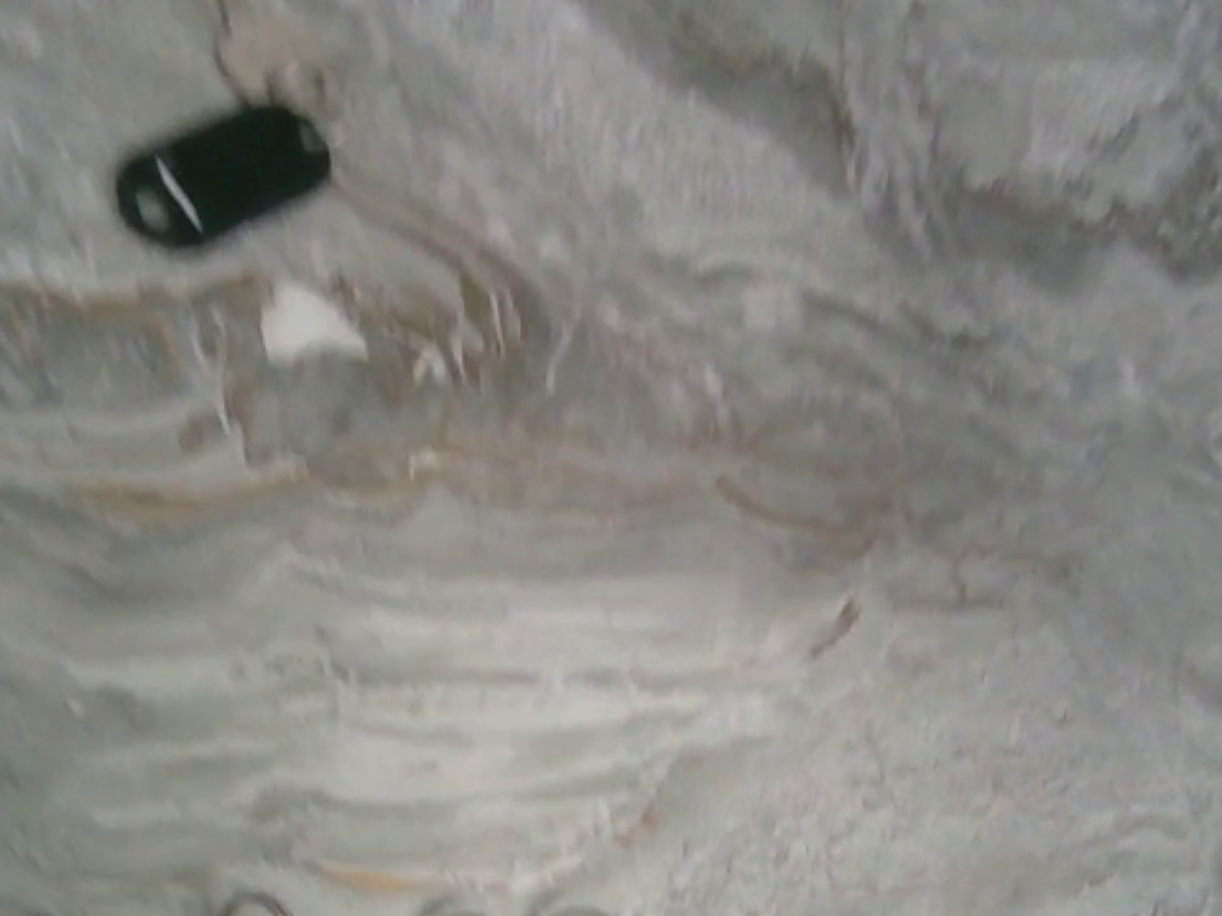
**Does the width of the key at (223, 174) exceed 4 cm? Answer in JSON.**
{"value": false}

